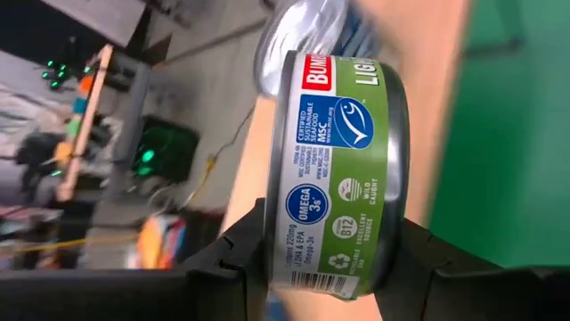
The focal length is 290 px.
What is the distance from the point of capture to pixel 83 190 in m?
2.348

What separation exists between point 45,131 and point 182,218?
6.383 feet

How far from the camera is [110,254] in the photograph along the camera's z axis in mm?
2954

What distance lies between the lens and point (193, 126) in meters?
2.764

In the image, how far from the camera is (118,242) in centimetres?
281.6

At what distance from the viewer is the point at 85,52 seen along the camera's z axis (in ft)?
8.426

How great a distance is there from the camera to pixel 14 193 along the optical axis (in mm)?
2740

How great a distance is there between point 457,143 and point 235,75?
231.3cm

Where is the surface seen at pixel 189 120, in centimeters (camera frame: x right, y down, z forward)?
(-98.0, -42.2, 286.4)

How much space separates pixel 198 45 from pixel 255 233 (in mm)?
3505

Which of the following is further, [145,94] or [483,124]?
[145,94]

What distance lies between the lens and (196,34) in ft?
10.725

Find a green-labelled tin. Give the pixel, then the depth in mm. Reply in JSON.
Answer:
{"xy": [343, 169], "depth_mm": 69}

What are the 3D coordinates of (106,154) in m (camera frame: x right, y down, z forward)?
(-1.767, -0.083, 2.787)

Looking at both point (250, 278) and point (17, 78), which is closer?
point (250, 278)

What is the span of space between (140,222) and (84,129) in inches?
43.83

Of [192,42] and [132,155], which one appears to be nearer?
[132,155]

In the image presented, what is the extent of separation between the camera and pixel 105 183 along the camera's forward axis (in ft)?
8.322
